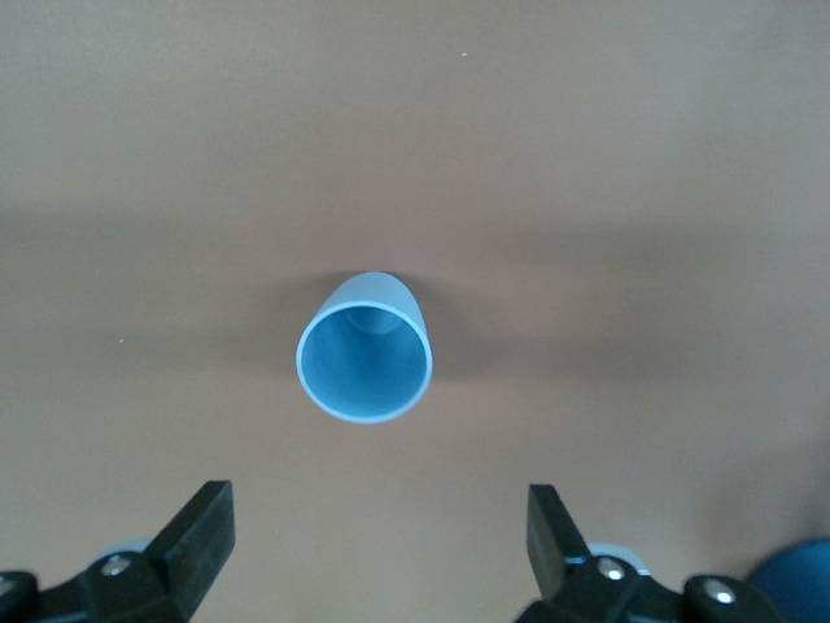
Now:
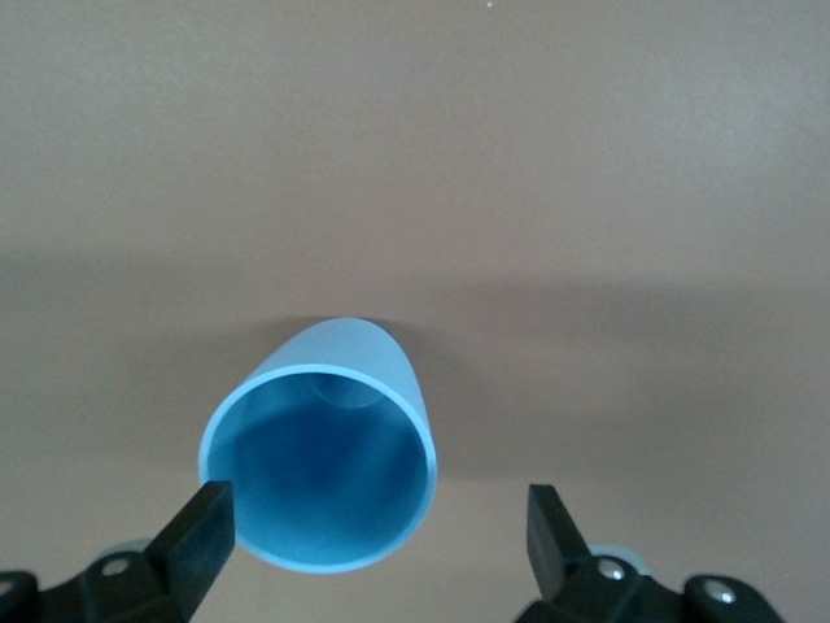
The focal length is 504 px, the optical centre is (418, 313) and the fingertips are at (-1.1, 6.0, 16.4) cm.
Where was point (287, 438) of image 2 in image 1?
[339, 353]
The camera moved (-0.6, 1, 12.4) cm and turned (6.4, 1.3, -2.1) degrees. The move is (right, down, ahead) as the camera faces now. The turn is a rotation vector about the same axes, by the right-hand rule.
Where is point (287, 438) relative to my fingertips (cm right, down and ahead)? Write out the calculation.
In image 1: (339, 353)
Lens distortion: small, but the shift is too small to rely on once the turn is undone
Depth ~ 22.5 cm
Right of the camera = (x - centre x) * depth / focal length = (287 - 418) * 22.5 / 504 = -5.8 cm
Down from the camera = (y - centre y) * depth / focal length = (438 - 313) * 22.5 / 504 = 5.6 cm
Offset = (right, down, depth) - fingertips = (-5.8, 5.6, 22.5) - (-1.1, 6.0, 16.4) = (-4.7, -0.4, 6.1) cm
Between the fingers? no
